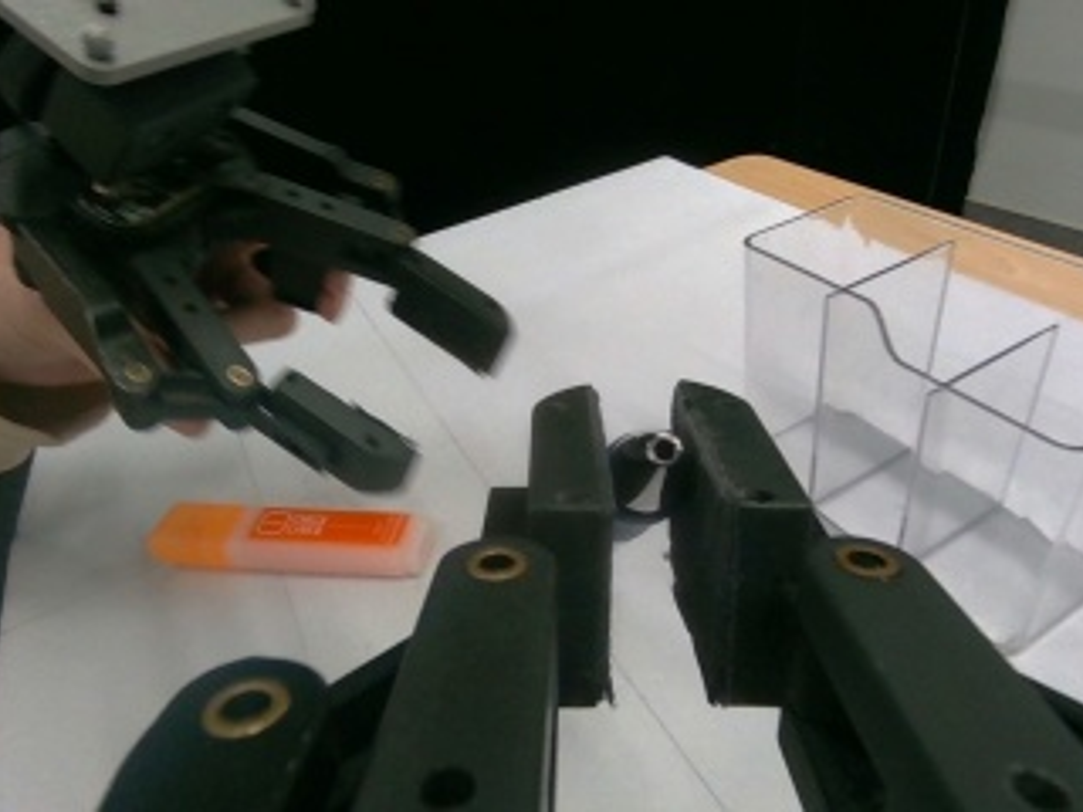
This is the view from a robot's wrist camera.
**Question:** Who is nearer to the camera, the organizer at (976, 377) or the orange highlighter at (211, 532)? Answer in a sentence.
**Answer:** Of the organizer at (976, 377) and the orange highlighter at (211, 532), the one in front from the camera's view is the organizer.

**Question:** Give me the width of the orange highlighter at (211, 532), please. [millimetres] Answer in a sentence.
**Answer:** To grasp the orange highlighter at (211, 532), the gripper must open about 25 millimetres.

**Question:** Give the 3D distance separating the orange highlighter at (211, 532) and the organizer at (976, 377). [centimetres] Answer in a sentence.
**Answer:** Going straight from the orange highlighter at (211, 532) to the organizer at (976, 377) covers 28.6 centimetres.

